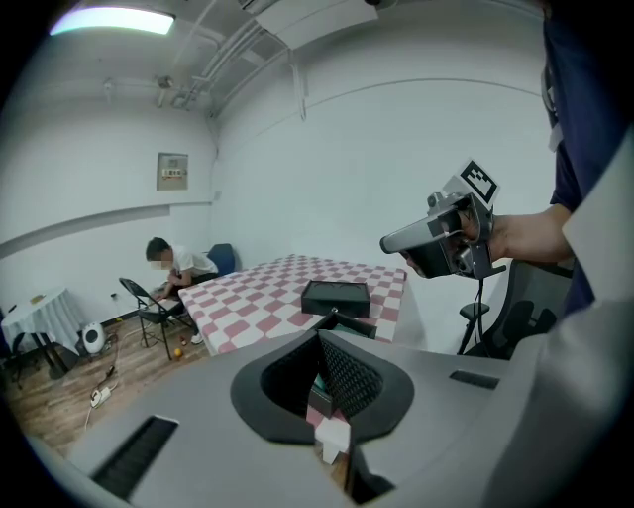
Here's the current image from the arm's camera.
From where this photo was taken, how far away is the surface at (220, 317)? 48.6 centimetres
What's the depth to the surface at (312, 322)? 47.6 centimetres
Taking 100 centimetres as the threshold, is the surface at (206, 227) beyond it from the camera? yes
